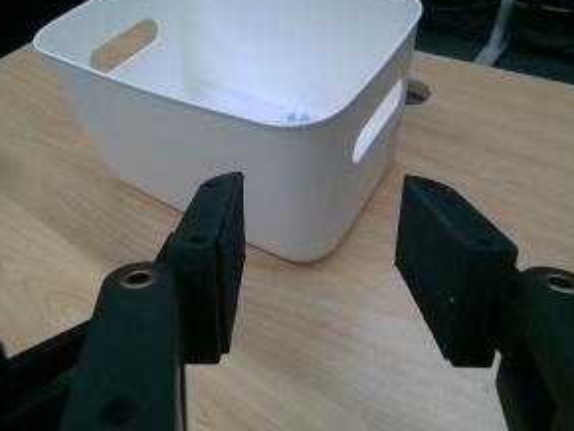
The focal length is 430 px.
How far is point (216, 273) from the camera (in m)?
0.076
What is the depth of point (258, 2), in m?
0.396
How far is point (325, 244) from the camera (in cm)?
31.6
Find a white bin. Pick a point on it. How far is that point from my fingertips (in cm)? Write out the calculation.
Where the fingertips would meet: at (320, 218), depth ~ 11.2 cm
White bin: at (260, 93), depth ~ 46.6 cm
Forward = object depth - fingertip depth = 46.6 - 11.2 = 35.4 cm
Right of the fingertips ~ -3.7 cm
Down from the fingertips ~ -11.4 cm
Total distance = sqrt(forward**2 + right**2 + down**2) = sqrt(35.4**2 + (-3.7)**2 + (-11.4)**2) = 37.4 cm
